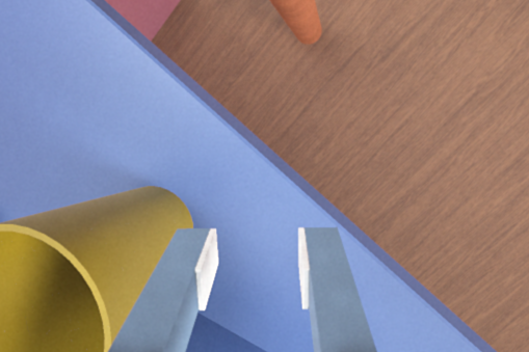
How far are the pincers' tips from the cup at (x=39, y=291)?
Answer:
14.6 centimeters
